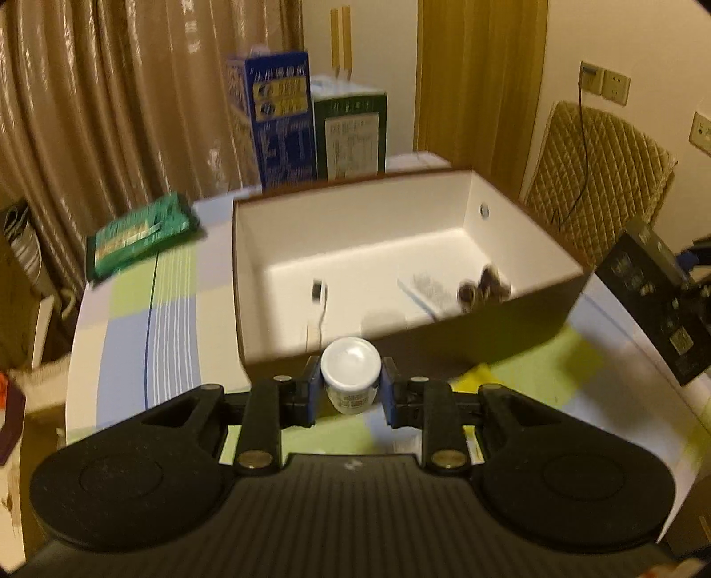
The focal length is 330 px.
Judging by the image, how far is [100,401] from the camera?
0.292 meters

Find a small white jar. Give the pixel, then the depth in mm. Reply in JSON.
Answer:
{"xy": [351, 373], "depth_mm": 122}

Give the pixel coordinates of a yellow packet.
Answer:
(480, 378)

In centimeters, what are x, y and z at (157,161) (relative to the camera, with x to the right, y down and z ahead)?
(-83.4, -52.7, 116.5)

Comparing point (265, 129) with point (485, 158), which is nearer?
point (265, 129)

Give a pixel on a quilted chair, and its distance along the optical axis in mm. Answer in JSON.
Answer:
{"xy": [595, 178], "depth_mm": 710}

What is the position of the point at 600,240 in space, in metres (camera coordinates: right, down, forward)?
(0.708, -0.129, 0.751)

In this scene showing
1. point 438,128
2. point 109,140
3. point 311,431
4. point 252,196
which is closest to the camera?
point 311,431

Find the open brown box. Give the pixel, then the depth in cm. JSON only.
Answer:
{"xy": [444, 338], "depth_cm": 25.3}

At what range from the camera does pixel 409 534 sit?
0.140 ft

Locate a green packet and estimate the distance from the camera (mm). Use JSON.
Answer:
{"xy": [137, 231], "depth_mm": 464}

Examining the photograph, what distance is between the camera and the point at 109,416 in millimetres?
280

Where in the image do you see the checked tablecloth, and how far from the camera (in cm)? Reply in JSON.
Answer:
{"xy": [133, 338], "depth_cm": 36.6}

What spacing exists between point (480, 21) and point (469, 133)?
329mm

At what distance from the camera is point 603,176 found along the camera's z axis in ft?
2.246

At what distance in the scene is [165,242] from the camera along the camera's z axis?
488 mm

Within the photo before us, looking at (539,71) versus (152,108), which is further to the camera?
(152,108)

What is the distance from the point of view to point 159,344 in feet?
1.185

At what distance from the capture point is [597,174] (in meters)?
0.701

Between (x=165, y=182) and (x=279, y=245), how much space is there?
1.147 m

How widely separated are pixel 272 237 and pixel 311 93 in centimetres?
24.3

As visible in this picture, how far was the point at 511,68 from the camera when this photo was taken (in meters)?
0.715

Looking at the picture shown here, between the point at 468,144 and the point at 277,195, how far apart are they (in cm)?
66.6
